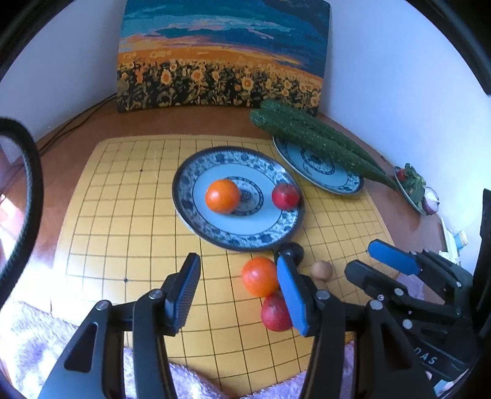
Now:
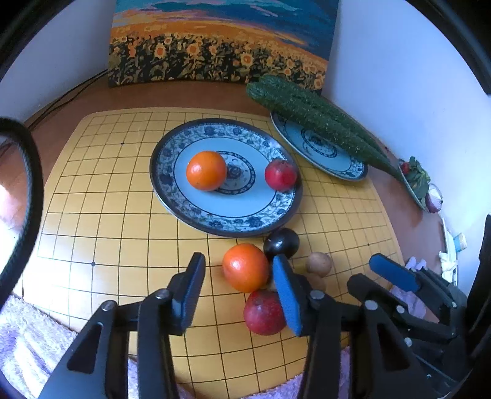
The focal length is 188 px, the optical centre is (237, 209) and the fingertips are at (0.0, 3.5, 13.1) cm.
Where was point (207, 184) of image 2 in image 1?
[224, 208]
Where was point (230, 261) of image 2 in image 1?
[247, 272]
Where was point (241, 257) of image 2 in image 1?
[256, 267]
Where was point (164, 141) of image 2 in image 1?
[181, 170]
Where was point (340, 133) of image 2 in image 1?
[337, 152]
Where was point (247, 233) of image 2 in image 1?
[260, 248]
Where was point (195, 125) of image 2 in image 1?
[207, 153]
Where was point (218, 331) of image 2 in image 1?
[240, 331]
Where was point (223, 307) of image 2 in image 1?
[244, 310]
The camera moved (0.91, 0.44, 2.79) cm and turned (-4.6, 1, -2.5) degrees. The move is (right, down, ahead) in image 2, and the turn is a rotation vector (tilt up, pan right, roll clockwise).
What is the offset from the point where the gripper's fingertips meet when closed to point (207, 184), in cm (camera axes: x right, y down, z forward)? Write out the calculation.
In image 1: (224, 208)
Lens distortion: small
With the camera's turn undone = (224, 208) rotated by (4.6, -1, 2.5) degrees = (221, 192)
Disparity in x = 221 - 207 = 14 px
Pixels from centre = 221 - 237 = -16 px
Depth = (focal length * move right - pixels from centre * move ahead) / disparity = (188 * 0.91 - (-16) * 2.79) / 14 = (171.08 - (-44.64)) / 14 = 215.72 / 14 = 15.4 cm
Right of the camera = (x - centre x) * depth / focal length = (207 - 237) * 15.4 / 188 = -2.5 cm
Down from the camera = (y - centre y) * depth / focal length = (184 - 209) * 15.4 / 188 = -2.0 cm
Offset = (right, down, depth) - fingertips = (-2.5, -2.0, 15.4) - (0.0, 3.5, 13.1) = (-2.5, -5.5, 2.3) cm
If I closed now, would that point be between the fingertips? no
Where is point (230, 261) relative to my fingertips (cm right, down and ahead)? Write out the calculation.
In image 1: (247, 272)
Lens distortion: too large to triangulate
Depth ~ 11.7 cm
Right of the camera ~ -0.5 cm
Down from the camera ~ 3.4 cm
Offset = (right, down, depth) - fingertips = (-0.5, 3.4, 11.7) - (0.0, 3.5, 13.1) = (-0.5, -0.1, -1.4) cm
If I closed now, would that point be between the fingertips? yes
